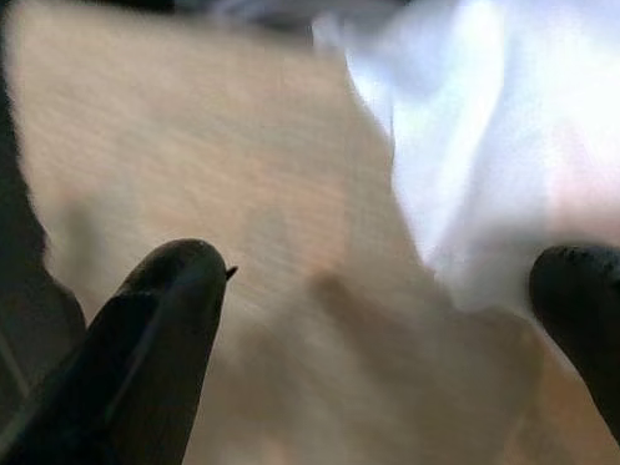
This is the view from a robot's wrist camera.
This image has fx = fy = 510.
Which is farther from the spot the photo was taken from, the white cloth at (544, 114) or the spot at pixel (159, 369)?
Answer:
white cloth at (544, 114)
